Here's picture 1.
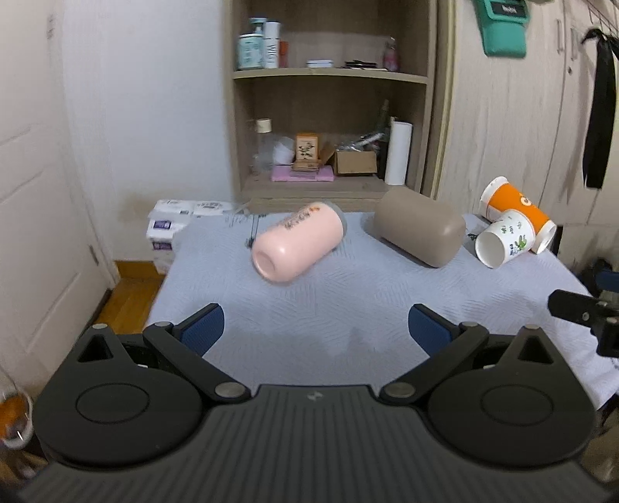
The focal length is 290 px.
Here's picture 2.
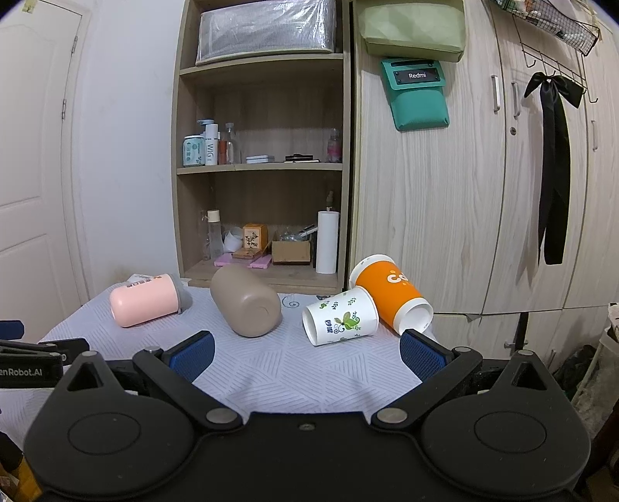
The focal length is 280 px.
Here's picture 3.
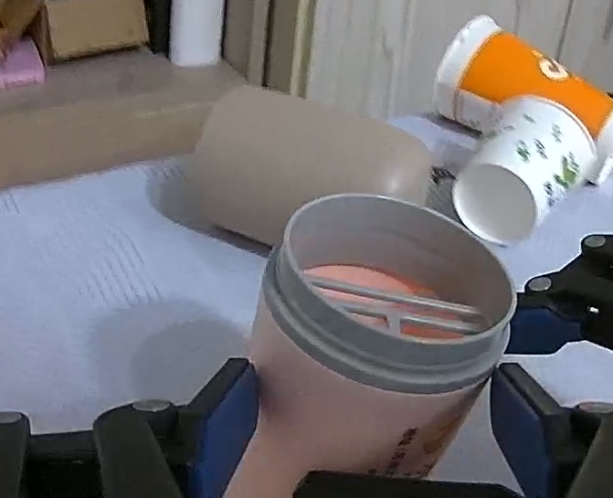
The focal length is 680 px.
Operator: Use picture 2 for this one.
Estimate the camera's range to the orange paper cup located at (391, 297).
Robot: About 38.4 cm
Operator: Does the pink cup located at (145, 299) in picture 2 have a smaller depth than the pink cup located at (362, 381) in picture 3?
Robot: No
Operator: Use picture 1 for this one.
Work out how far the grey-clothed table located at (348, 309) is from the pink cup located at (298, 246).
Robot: About 8.3 cm
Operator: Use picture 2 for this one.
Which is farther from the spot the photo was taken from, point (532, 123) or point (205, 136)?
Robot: Point (205, 136)
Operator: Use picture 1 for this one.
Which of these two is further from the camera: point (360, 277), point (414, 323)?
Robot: Point (360, 277)
